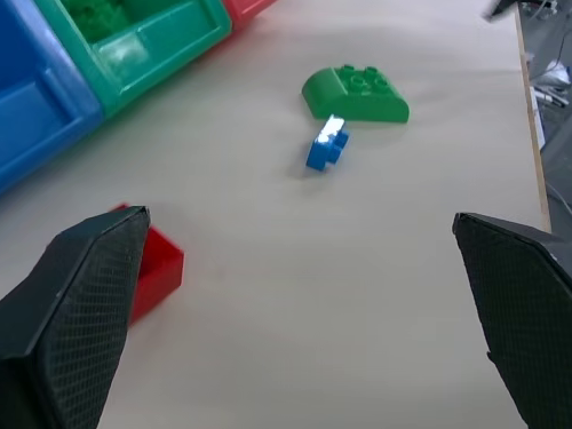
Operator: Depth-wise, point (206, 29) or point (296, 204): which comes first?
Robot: Point (296, 204).
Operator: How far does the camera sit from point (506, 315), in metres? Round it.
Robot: 0.08 m.
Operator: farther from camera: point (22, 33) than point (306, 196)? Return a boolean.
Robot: False
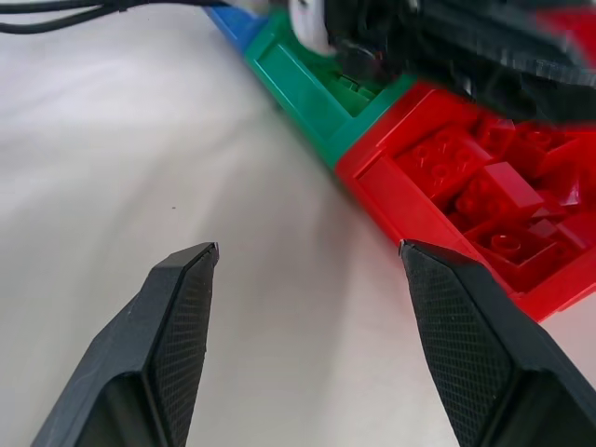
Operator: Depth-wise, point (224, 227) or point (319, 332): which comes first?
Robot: Point (319, 332).
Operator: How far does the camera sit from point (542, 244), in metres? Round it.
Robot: 0.18 m.
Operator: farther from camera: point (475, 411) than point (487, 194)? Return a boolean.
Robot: False
